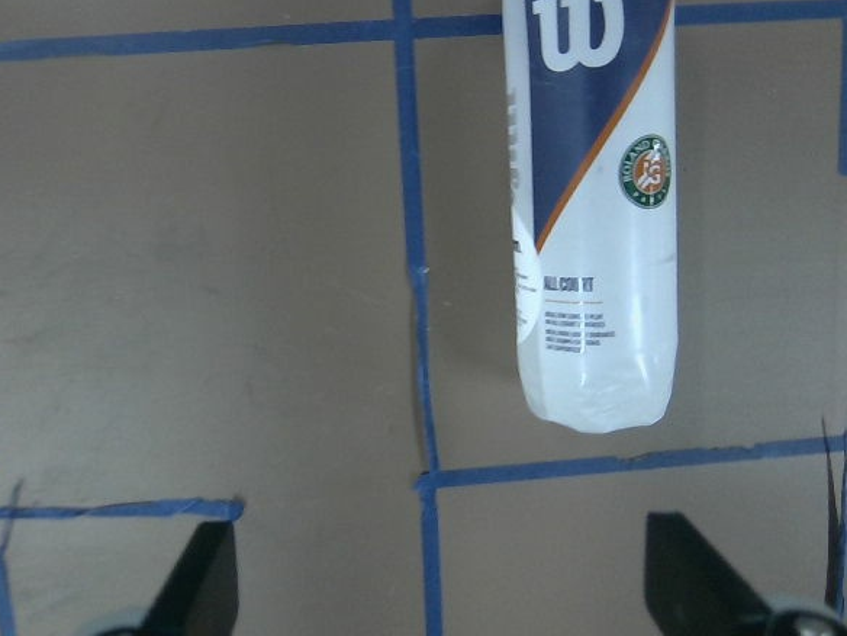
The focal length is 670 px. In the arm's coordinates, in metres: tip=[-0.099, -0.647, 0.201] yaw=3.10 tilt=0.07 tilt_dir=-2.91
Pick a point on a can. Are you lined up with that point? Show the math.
Can: pixel (588, 3)
Going straight down, the gripper lands at: (386, 364)
Offset right in the picture: about 0.080 m
Offset up in the picture: about 0.161 m
Picture right, in the arm's axes = (cos(yaw), sin(yaw)) = (cos(3.10), sin(3.10)) = (-0.999, 0.042)
Picture up, in the arm's axes = (-sin(yaw), cos(yaw)) = (-0.042, -0.999)
Move = offset right * picture right + offset up * picture up = 0.080 * (-0.999, 0.042) + 0.161 * (-0.042, -0.999) = (-0.087, -0.157) m
Target = tip + move = (-0.099, -0.647) + (-0.087, -0.157) = (-0.186, -0.804) m
Length of the move = sqrt((-0.087)^2 + (-0.157)^2) = 0.179 m
Lined up (within 0.02 m)? 0.179 >= 0.02, so no
